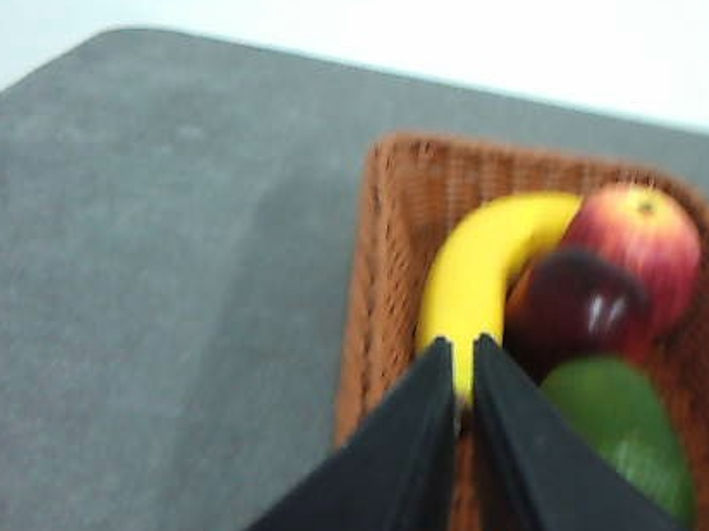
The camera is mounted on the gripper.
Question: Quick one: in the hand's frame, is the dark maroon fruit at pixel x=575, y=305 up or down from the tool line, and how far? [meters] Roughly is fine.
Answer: Down: 0.09 meters.

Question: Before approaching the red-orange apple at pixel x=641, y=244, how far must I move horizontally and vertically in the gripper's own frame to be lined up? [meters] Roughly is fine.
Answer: Right: 0.08 meters / down: 0.09 meters.

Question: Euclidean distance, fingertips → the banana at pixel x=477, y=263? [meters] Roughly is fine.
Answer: 0.23 meters.

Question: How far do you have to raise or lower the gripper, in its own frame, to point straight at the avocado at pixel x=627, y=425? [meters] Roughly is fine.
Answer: Down: 0.10 meters.

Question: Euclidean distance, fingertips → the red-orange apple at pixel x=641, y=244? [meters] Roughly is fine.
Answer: 0.25 meters.

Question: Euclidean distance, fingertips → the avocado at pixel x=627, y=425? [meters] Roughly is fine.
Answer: 0.15 meters.

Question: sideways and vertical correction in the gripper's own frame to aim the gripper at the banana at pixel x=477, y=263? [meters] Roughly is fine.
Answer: Right: 0.01 meters / down: 0.09 meters.

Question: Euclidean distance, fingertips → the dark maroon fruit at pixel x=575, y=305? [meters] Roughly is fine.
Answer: 0.20 meters.

